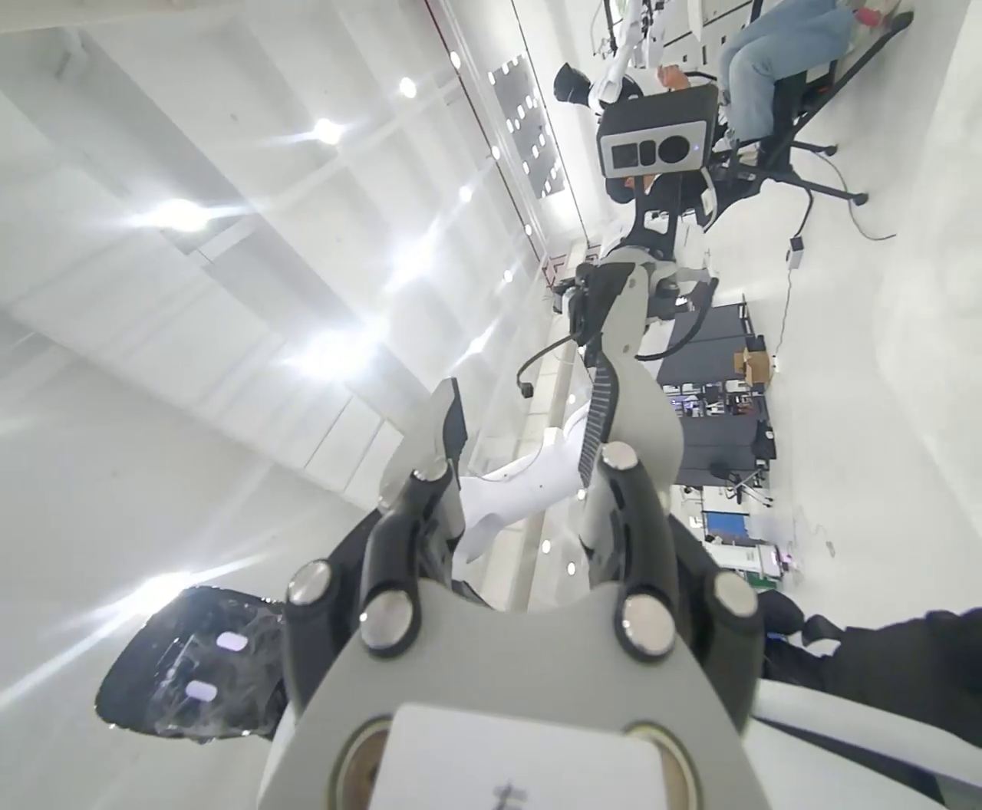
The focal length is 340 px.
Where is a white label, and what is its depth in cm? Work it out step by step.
Location: (445, 760)
Opposite edges: (383, 757), (660, 757)
Size in the image = 660 - 383 = 277 px
Actual size ≈ 3.7 cm
Distance from the camera = focal length · actual size / size in the image = 340 · 3.7 / 277 = 4.5 cm
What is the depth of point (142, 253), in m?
2.872
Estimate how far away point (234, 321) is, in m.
3.341
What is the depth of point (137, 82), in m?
2.766
